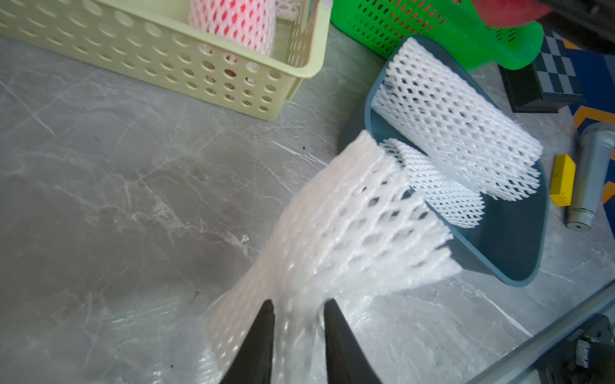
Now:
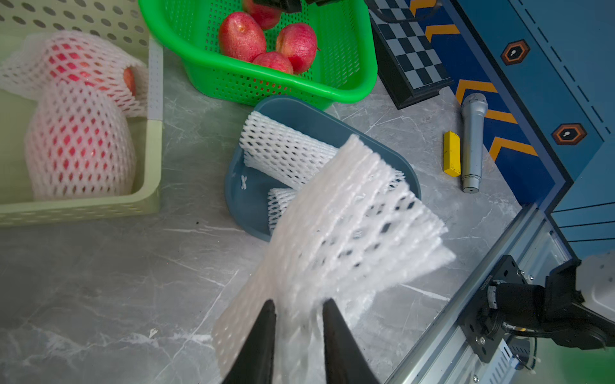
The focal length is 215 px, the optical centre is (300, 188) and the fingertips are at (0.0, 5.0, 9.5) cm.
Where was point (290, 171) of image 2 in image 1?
[428, 120]
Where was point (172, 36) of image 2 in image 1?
out of view
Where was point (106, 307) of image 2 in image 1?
[210, 195]
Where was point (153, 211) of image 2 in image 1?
[270, 117]
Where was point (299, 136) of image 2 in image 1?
[458, 80]
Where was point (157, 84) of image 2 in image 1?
out of view
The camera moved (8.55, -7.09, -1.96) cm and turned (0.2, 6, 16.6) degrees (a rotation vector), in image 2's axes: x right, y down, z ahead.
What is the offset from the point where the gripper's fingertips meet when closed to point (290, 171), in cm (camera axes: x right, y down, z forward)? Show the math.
Same point in image 1: (428, 120)
Lens distortion: small
With the camera's turn undone = (428, 120) rotated by (-0.2, -6, -16.6) degrees = (376, 95)
Parallax in x = 376 - 290 = 86 px
Pixels from centre = 376 - 300 = 76 px
Depth = (focal length × move right - pixels from centre × move ahead) / parallax = (215 × 8.55 - 76 × (-1.96)) / 86 = (1838.25 - (-148.96)) / 86 = 1987.21 / 86 = 23.1 cm
Right of the camera = (x - centre x) × depth / focal length = (290 - 300) × 23.1 / 215 = -1.1 cm
Down from the camera = (y - centre y) × depth / focal length = (171 - 188) × 23.1 / 215 = -1.8 cm
From the fingertips = (right, down, depth) - fingertips = (-1.1, -1.8, 23.1) - (0.0, 5.0, 9.5) = (-1.1, -6.8, 13.6) cm
Between the fingers? no
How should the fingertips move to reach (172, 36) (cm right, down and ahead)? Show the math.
Same point in image 1: out of view, so can't triangulate
Depth by eye ≈ 19.3 cm
Right of the camera ≈ -11.5 cm
Down from the camera ≈ -12.8 cm
From the fingertips = (right, down, depth) - fingertips = (-11.5, -12.8, 19.3) - (0.0, 5.0, 9.5) = (-11.5, -17.8, 9.8) cm
Between the fingers? no
